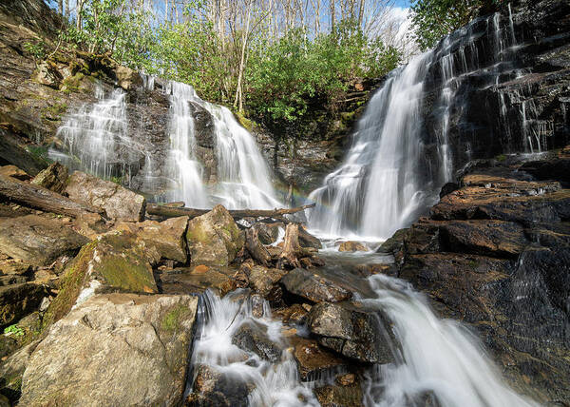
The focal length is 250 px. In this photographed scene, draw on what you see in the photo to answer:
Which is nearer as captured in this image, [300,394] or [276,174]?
[300,394]

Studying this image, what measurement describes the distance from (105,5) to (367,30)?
2001cm

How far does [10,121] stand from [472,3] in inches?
783

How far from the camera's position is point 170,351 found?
2.31 meters

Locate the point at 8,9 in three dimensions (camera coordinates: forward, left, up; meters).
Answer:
(11.05, 12.46, 8.70)

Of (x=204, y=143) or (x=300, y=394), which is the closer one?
(x=300, y=394)

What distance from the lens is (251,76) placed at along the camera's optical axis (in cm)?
1459

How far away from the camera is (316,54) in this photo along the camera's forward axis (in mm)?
13531

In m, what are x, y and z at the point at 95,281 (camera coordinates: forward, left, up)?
(2.63, 2.03, -0.83)

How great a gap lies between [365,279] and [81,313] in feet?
13.5

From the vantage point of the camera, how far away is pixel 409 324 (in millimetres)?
3207

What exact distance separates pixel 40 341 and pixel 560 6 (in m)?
14.5

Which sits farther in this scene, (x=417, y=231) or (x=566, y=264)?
(x=417, y=231)

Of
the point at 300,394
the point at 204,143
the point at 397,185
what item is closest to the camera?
the point at 300,394

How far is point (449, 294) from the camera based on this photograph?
3381mm

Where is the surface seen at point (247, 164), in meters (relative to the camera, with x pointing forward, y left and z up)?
(13.25, 2.03, 2.13)

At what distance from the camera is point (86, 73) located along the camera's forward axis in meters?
10.5

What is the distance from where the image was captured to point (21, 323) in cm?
241

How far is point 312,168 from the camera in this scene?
1433 centimetres

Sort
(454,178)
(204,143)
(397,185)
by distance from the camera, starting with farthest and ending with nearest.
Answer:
(204,143), (397,185), (454,178)

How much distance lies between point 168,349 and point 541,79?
1035 cm

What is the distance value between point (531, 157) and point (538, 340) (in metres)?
5.54

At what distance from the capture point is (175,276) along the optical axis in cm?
441
